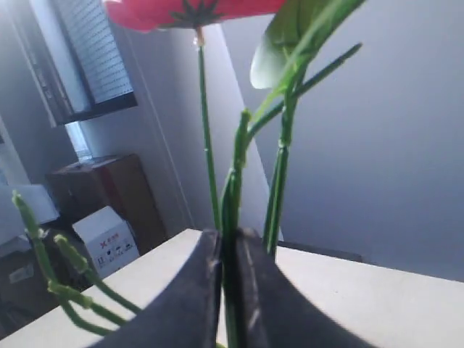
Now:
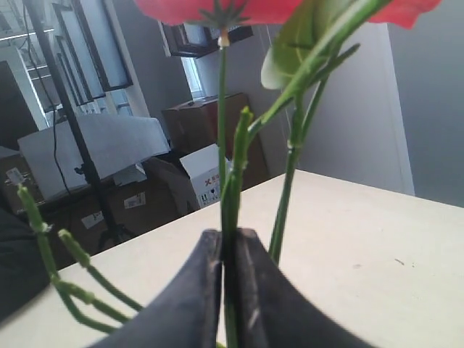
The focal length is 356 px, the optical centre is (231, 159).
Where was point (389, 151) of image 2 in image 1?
[260, 202]
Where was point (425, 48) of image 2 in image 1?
[273, 127]
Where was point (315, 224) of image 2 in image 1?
hidden
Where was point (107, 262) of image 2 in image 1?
[21, 347]
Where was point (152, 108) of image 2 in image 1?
[32, 172]
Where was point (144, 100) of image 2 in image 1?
[22, 164]
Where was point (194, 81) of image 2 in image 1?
[79, 140]
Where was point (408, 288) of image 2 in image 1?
hidden
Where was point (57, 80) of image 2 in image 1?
out of view
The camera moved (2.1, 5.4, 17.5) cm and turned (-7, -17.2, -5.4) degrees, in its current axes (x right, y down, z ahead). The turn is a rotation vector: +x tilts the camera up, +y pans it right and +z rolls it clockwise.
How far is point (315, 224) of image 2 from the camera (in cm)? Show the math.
Same point in image 1: hidden, so can't triangulate
Depth ≈ 58.8 cm
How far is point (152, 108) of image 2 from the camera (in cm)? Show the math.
Same point in image 1: (32, 172)
Lens distortion: small
Corrected for the turn = (32, 172) rotated by (7, 17.2, 5.4) degrees = (156, 117)
Parallax in y = 117 - 108 = 9 px, too small to triangulate
Depth ≈ 321.6 cm
